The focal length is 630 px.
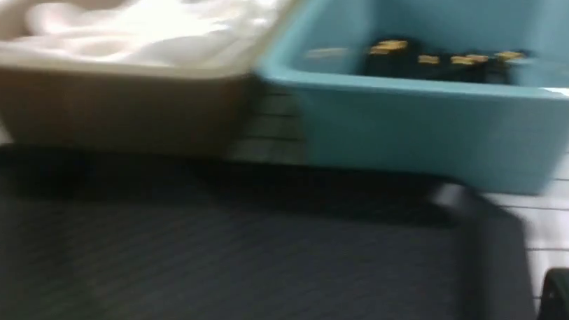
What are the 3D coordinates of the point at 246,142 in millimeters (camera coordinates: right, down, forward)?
(-30, -14, 512)

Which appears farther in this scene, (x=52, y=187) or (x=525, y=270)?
(x=52, y=187)

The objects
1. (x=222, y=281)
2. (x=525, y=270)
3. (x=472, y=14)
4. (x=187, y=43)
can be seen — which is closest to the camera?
(x=525, y=270)

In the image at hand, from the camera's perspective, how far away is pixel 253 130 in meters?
0.530

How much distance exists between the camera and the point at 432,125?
387mm

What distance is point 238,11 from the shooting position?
1.763 feet

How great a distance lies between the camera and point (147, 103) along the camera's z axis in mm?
432

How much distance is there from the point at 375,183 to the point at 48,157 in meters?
0.236

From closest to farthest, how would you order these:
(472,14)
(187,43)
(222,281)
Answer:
(222,281), (187,43), (472,14)

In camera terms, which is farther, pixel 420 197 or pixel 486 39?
pixel 486 39

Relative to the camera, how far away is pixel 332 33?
1.775 feet

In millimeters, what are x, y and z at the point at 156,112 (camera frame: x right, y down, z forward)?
(-85, -32, 437)

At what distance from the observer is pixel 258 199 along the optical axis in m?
0.435

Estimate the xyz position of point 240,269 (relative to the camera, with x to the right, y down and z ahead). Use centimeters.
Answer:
(-2.5, 6.4, 37.6)

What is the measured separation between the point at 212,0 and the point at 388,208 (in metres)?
0.255

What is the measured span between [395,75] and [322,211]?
0.651 ft

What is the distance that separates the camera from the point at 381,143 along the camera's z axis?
41.2 centimetres

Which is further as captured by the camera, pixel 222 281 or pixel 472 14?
pixel 472 14

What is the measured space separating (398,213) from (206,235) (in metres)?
0.123

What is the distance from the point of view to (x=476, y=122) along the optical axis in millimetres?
376

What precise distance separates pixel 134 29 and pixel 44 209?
150 mm

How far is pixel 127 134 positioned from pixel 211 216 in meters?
0.092

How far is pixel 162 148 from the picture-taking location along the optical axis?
18.39 inches
